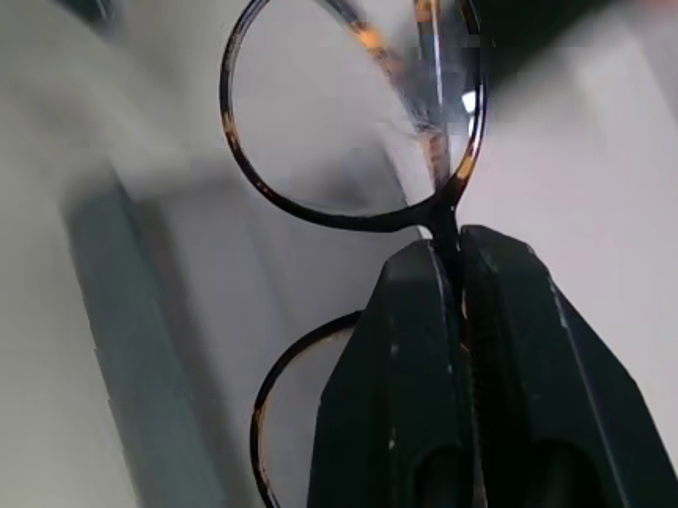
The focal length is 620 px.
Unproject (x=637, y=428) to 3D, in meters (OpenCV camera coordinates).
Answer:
(0.030, 0.017, 0.060)

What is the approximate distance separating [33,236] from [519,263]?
167mm

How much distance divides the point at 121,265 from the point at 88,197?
26mm

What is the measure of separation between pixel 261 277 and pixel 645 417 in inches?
6.76

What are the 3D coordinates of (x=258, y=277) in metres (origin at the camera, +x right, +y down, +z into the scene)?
(-0.028, 0.008, 0.222)

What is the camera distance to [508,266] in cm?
7.6

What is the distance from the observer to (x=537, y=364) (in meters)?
0.064

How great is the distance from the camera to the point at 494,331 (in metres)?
0.070

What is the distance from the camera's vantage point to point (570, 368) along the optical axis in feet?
0.208

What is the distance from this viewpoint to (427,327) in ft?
0.228

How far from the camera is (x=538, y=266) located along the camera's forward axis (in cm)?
7.7

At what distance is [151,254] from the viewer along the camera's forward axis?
20.9 centimetres

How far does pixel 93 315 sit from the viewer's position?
7.72 inches

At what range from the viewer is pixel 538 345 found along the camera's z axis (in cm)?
6.5

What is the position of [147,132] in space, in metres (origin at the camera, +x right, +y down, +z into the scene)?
(-0.068, -0.044, 0.226)
